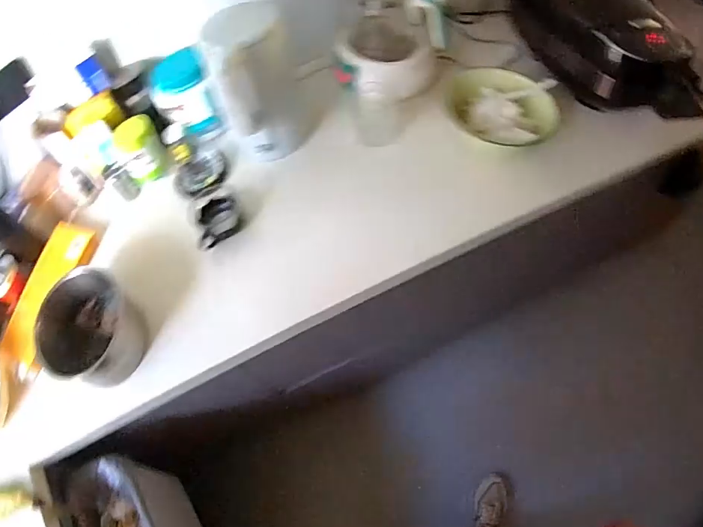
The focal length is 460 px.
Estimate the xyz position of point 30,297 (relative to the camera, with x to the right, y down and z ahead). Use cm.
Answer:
(-62.2, 4.0, 73.5)

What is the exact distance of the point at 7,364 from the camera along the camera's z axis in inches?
26.32

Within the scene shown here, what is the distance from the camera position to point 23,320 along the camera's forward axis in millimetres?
710

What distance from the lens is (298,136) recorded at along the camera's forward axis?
2.729 feet

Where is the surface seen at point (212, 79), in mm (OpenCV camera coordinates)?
(-261, -355, 799)

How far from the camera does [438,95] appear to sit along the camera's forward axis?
0.776 meters

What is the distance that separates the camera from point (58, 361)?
0.647 metres

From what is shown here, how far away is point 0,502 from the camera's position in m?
0.552

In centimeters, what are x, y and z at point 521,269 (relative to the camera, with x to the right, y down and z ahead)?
(51.2, 1.0, 133.3)

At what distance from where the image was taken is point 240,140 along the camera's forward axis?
79.7 cm

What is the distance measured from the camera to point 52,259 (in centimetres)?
75.8

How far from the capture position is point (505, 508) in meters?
1.187

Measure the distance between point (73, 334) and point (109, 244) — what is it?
195 millimetres
